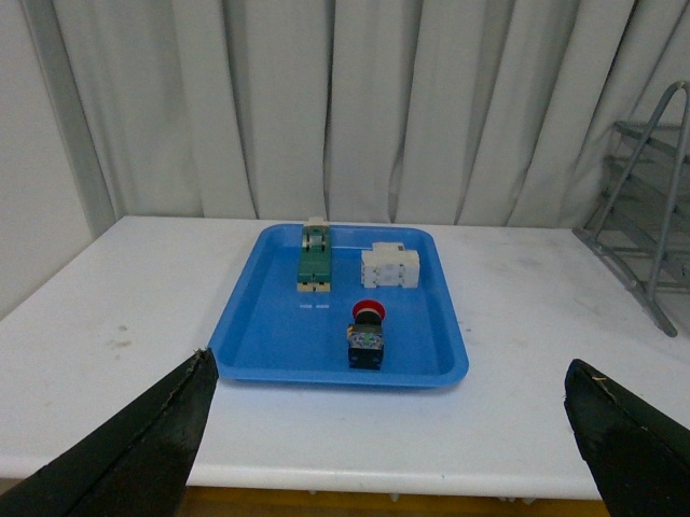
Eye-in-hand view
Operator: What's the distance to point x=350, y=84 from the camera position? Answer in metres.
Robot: It's about 0.599m away.
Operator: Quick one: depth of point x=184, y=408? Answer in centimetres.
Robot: I'd estimate 8.3cm.
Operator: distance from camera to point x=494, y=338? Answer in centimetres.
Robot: The depth is 50.3cm.
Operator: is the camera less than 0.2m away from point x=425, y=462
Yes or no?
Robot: No
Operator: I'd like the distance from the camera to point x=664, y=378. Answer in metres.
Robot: 0.451m.
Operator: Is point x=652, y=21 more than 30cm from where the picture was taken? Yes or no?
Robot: Yes
